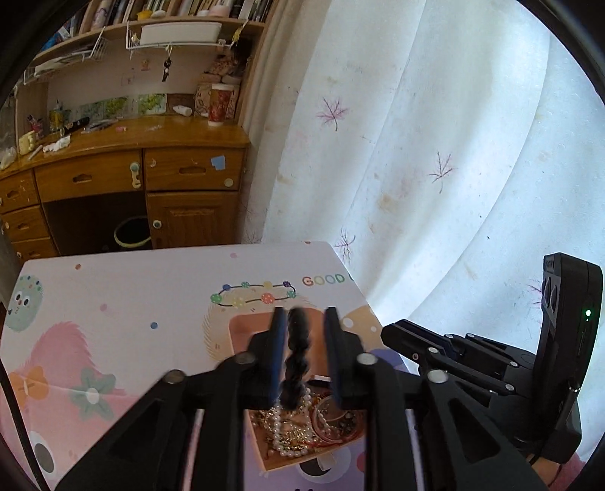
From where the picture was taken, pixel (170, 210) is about 713 mm away.
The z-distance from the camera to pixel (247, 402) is 62 mm.
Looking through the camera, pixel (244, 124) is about 775 mm away.
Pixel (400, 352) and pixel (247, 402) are 124 mm apart.
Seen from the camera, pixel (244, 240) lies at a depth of 793 mm.
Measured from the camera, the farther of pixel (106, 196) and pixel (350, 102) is pixel (106, 196).
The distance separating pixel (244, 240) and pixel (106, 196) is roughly 540 mm.
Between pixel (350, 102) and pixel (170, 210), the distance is 668 mm.
